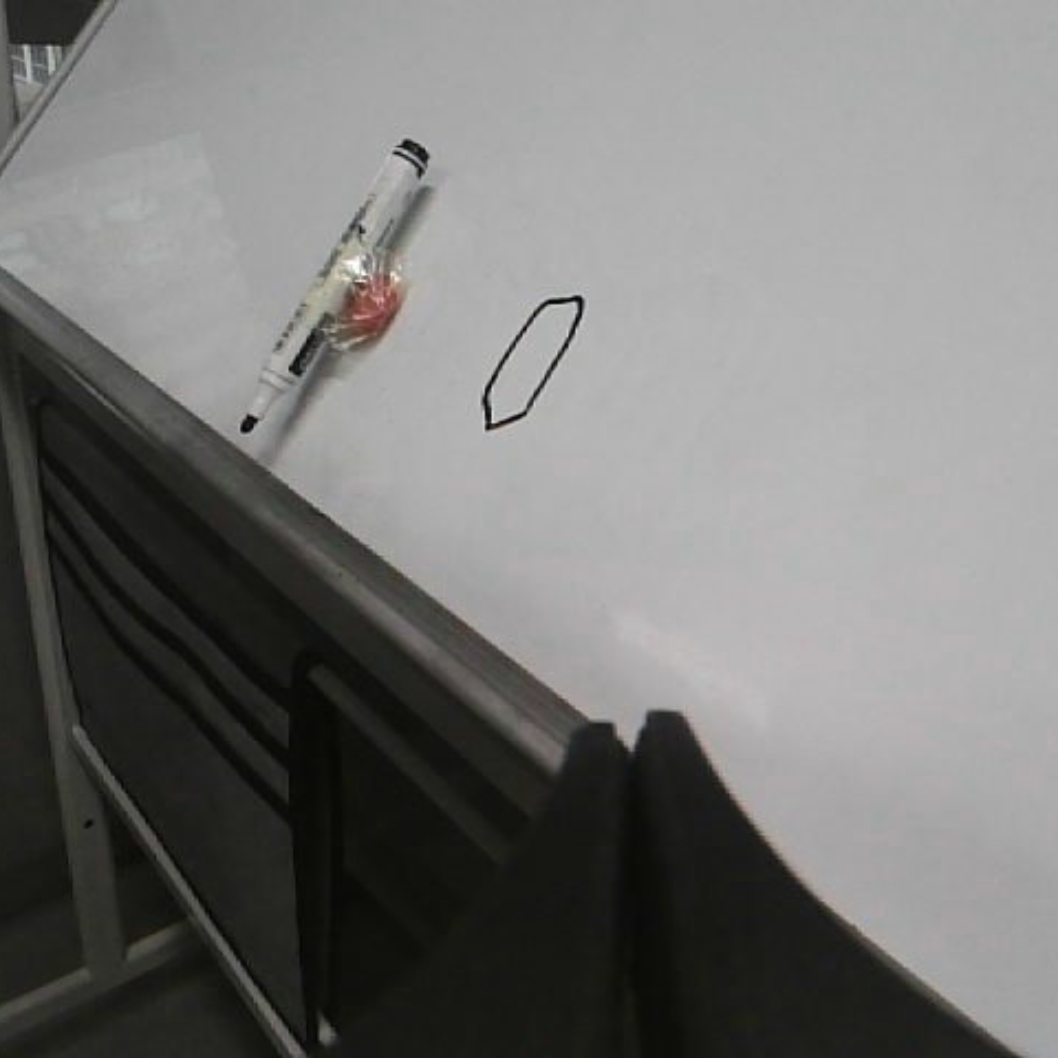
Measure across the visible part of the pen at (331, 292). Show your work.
Actual size ≈ 13.7 cm
Edge pixels: (249, 431), (420, 145)
Apparent size = √((420 - 249)² + (431 - 145)²) = 333 px
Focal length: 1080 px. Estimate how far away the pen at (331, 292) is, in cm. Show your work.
Depth = focal length × actual size / apparent size = 1080 × 13.7 / 333 = 44.4 cm
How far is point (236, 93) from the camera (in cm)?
59.2
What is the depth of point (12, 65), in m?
0.767
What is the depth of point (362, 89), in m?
0.524
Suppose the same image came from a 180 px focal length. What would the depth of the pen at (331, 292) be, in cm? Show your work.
Depth = focal length × actual size / apparent size = 180 × 13.7 / 333 = 7.4 cm
